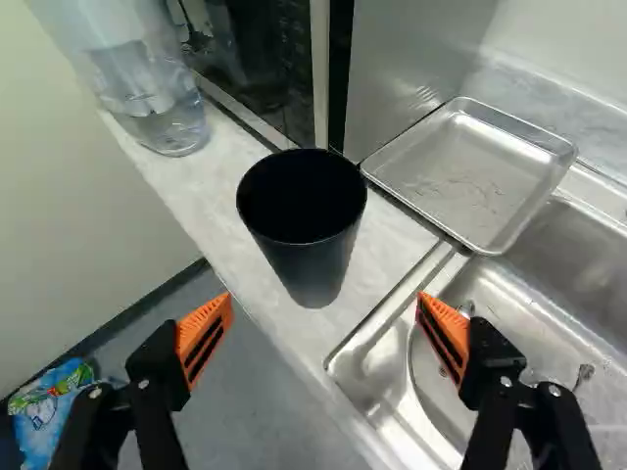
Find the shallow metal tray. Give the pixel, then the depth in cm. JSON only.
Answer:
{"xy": [481, 171], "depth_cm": 39.8}

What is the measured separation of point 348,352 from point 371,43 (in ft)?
1.063

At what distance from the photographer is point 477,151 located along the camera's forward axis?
0.427 meters

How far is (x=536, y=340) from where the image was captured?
45.7 cm

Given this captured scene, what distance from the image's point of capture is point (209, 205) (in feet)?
1.223

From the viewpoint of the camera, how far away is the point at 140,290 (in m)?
1.066

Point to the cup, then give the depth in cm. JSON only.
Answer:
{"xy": [310, 258], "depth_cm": 15.3}

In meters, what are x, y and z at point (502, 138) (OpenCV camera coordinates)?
(0.345, -0.208, 0.444)

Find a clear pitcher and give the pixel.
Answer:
[162,102]

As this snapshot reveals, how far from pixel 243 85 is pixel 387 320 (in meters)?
0.395

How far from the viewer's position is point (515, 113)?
44.6 centimetres

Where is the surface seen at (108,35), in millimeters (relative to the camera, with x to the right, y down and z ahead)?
(-261, -255, 266)

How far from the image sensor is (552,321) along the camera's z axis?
0.464 meters

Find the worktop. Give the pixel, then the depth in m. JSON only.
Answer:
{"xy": [392, 257], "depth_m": 0.320}

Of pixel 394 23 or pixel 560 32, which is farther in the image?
pixel 560 32

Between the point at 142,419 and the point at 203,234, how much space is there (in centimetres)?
29.1

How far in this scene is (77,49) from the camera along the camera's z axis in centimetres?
27.3

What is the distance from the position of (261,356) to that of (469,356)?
1.101 meters

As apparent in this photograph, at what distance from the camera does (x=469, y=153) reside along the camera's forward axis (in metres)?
0.425

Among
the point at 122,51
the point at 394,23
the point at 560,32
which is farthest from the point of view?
the point at 560,32
